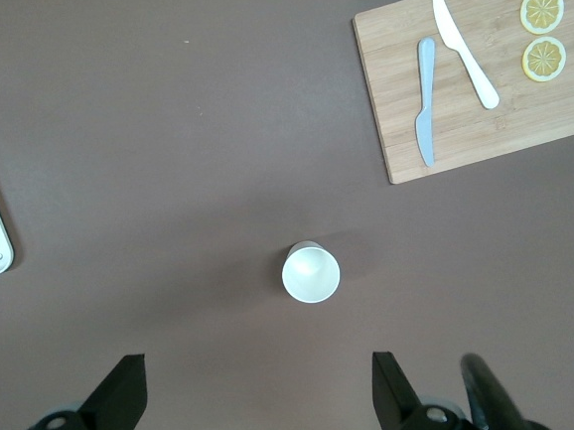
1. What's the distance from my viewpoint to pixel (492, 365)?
Approximately 62.3 centimetres.
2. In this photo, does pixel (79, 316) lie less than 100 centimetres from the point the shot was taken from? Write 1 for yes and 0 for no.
1
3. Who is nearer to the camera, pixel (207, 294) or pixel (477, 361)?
Pixel (477, 361).
